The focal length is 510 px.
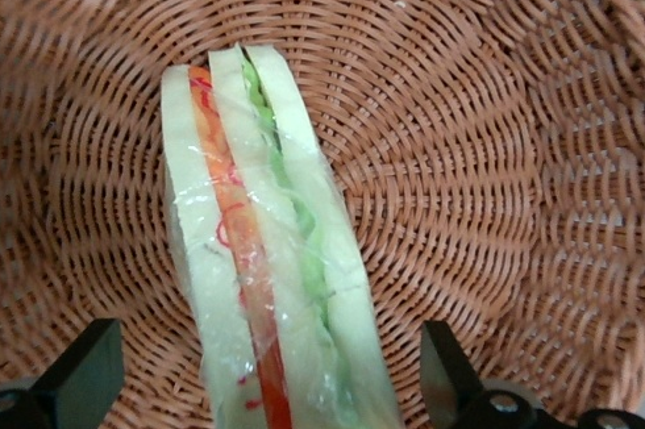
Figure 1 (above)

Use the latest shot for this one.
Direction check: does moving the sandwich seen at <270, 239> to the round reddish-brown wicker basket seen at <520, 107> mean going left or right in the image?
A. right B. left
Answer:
A
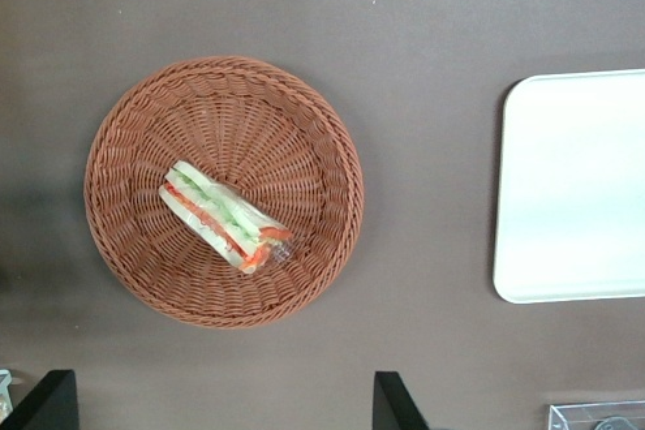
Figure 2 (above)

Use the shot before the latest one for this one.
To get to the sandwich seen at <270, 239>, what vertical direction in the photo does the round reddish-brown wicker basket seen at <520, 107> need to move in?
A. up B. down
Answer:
B
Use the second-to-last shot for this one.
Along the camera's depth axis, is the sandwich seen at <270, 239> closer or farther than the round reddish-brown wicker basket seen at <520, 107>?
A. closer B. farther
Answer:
A
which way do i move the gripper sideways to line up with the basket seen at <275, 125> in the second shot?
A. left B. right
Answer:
B
